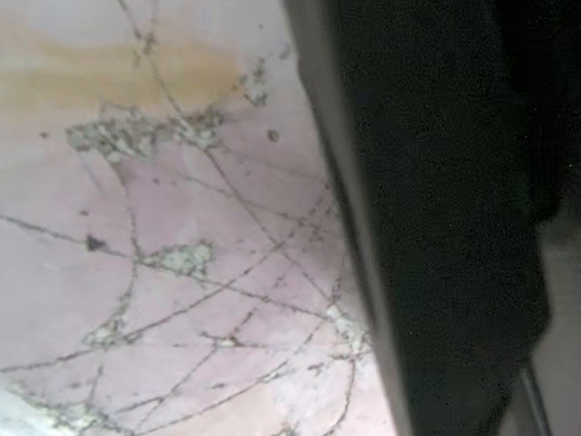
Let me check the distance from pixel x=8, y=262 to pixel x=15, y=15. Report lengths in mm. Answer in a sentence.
The segment joining pixel x=8, y=262 and pixel x=15, y=15 has a length of 38 mm.
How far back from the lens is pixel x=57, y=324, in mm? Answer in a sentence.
Along the camera's viewing axis, pixel x=57, y=324 is 116 mm out.
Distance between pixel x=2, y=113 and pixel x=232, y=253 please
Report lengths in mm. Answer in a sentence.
The estimated distance from pixel x=232, y=253 to pixel x=2, y=113 is 42 mm.
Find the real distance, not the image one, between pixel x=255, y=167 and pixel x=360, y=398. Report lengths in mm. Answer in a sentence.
The distance separating pixel x=255, y=167 and pixel x=360, y=398 is roughly 60 mm.
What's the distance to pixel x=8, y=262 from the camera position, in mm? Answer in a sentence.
From the lens, pixel x=8, y=262 is about 112 mm away.
